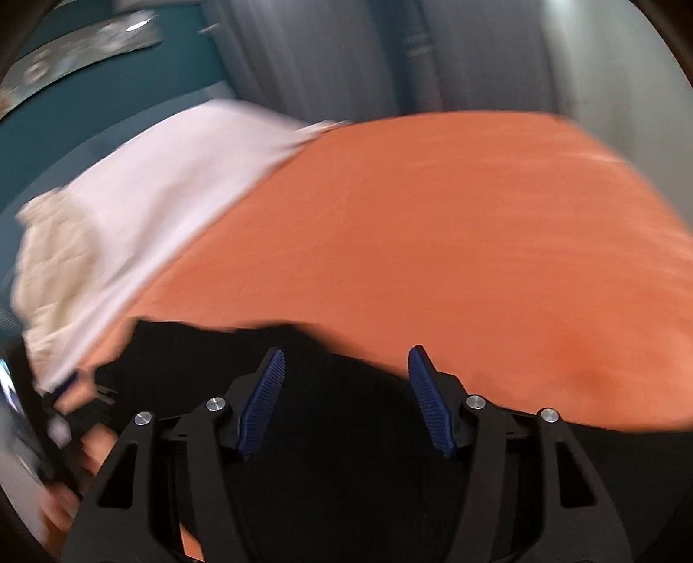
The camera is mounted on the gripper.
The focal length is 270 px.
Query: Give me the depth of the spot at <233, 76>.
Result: approx. 155.5cm
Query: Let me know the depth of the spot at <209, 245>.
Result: approx. 50.3cm
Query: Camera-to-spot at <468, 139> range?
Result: approx. 61.1cm
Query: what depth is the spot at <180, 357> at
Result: approx. 26.1cm
